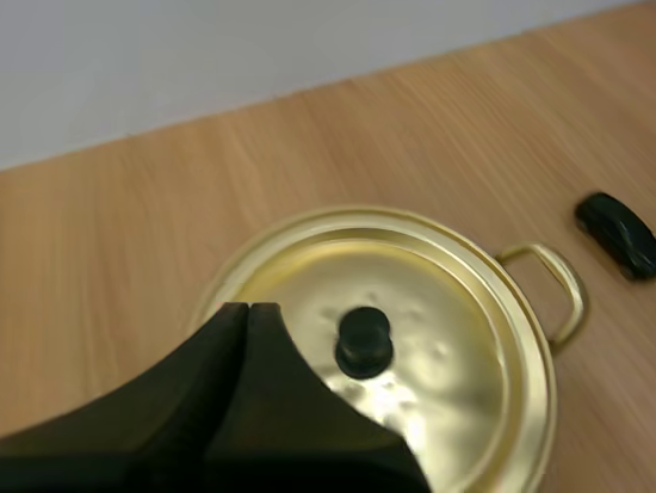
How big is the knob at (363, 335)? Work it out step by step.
Physical size ≈ 3.3 cm
Edges: (363, 307), (363, 380)
Size in the image = 380 - 307 = 73 px
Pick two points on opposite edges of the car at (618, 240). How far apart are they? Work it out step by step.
Physical size ≈ 3.1 cm
Edges: (606, 252), (640, 219)
Size in the image = √((640 - 606)² + (252 - 219)²) = 47 px
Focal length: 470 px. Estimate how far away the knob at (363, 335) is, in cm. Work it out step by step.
Distance from the camera = focal length × physical size / size in the image = 470 × 3.3 / 73 = 21.2 cm
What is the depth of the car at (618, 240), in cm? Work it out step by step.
Distance from the camera = focal length × physical size / size in the image = 470 × 3.1 / 47 = 31.0 cm
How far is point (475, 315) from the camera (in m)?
0.231
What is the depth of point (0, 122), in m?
0.382
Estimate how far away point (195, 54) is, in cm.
39.2
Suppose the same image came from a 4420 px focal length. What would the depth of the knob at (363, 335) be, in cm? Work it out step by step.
Distance from the camera = focal length × physical size / size in the image = 4420 × 3.3 / 73 = 199.8 cm
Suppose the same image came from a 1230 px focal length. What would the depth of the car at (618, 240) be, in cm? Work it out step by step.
Distance from the camera = focal length × physical size / size in the image = 1230 × 3.1 / 47 = 81.1 cm
